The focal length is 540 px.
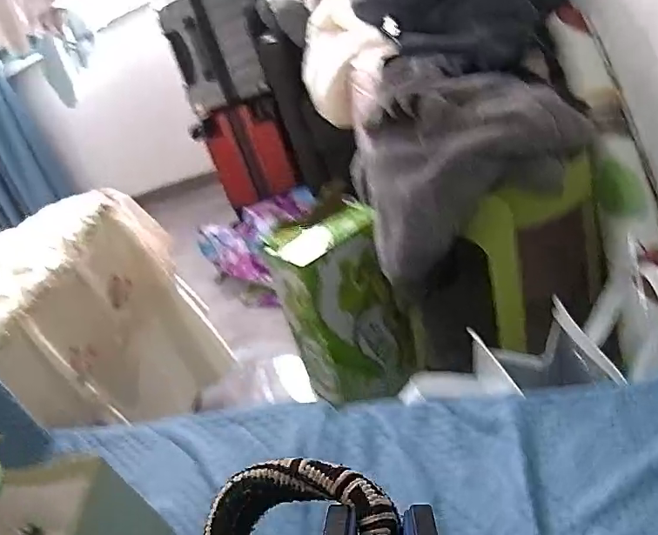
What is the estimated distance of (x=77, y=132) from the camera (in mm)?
2350

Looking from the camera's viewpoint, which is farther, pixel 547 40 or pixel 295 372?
pixel 295 372

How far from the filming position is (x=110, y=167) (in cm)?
247.0

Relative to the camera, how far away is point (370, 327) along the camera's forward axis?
0.96 meters

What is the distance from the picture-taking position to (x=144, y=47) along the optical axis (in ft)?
6.95

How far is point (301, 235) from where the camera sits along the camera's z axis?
0.90 metres

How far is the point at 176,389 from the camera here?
927 millimetres

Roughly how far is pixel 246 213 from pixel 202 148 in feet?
2.89

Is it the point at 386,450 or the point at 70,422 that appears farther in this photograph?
the point at 70,422

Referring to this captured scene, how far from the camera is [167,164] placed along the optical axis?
2459mm

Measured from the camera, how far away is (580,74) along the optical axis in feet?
2.59

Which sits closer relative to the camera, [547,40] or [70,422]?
[70,422]

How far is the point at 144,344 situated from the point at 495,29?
2.510 ft

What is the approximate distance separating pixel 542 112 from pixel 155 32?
1977 mm

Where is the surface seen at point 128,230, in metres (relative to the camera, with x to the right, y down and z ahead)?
(-0.340, -0.075, 0.871)

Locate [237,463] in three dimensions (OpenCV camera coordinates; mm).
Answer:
(-81, 165, 434)

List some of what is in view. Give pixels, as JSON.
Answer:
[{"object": "black-and-cream woven bangle", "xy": [291, 512]}]

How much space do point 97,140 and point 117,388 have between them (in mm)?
1985
